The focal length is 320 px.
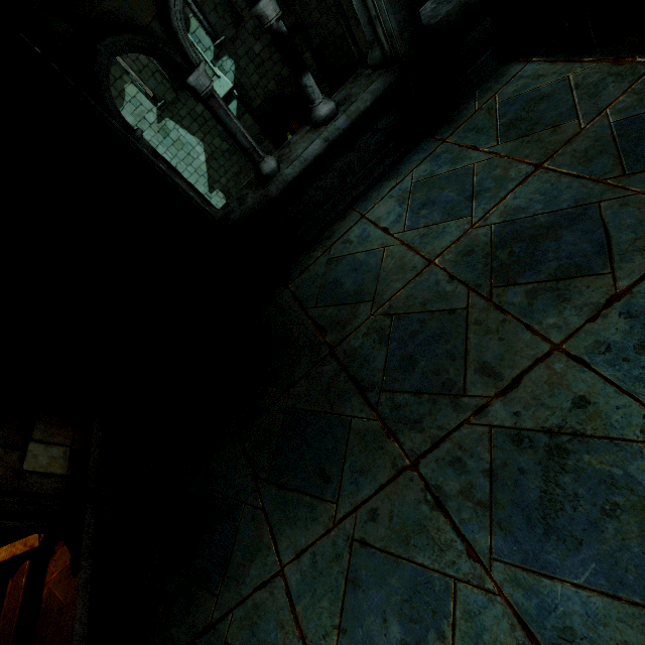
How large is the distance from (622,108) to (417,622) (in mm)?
4525

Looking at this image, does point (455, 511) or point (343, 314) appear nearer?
point (455, 511)

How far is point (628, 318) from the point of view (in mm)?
2182

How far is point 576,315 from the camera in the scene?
236 centimetres

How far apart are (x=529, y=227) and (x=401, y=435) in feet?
7.13

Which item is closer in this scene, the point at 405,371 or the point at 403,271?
the point at 405,371

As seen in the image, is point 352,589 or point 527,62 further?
point 527,62

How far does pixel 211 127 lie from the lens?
1289 centimetres

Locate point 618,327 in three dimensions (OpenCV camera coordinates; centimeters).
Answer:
(201, 3, 219)

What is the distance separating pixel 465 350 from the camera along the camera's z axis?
267 cm

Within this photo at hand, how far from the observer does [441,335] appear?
9.34 ft

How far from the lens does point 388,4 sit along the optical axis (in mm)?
3279

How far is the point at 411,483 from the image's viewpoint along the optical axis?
2402 mm

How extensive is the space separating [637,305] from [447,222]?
5.77 ft

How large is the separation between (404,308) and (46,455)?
15.1ft

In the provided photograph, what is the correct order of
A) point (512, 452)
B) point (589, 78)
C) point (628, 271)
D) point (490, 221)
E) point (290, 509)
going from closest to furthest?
point (512, 452) < point (628, 271) < point (290, 509) < point (490, 221) < point (589, 78)

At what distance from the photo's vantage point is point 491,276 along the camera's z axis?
2863 millimetres

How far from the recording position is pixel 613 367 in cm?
210

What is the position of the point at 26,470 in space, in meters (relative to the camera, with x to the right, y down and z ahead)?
(-3.36, 1.68, 3.67)

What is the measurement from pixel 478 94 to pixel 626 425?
13.9ft

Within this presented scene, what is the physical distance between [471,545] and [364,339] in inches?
71.9

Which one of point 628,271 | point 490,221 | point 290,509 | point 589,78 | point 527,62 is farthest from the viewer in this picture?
point 527,62

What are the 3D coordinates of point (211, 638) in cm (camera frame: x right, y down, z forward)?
(-91, 258, 264)
